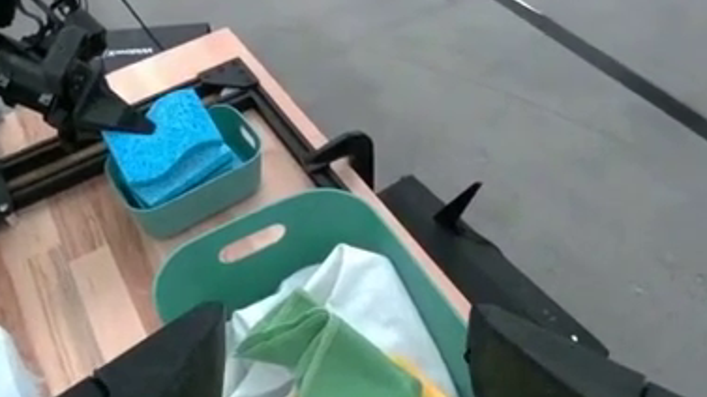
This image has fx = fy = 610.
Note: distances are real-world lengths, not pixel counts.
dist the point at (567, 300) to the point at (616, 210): 0.34 metres
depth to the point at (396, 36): 2.30 metres
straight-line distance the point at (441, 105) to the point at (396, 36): 0.41 metres
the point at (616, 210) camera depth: 1.73 metres
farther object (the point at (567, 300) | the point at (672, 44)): the point at (672, 44)
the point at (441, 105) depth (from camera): 2.04 metres
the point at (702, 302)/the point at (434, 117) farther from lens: the point at (434, 117)
